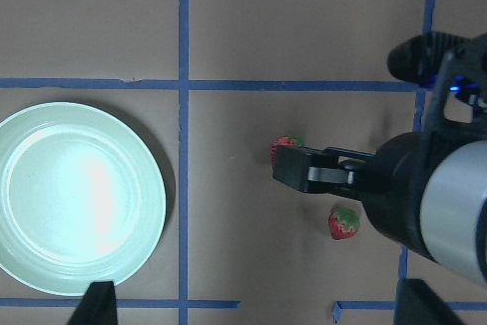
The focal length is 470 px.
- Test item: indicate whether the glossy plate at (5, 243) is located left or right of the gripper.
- Left.
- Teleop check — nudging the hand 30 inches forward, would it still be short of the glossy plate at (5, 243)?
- No.
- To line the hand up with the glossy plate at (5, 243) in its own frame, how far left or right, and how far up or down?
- Left: 9.7 inches; down: 3.7 inches.
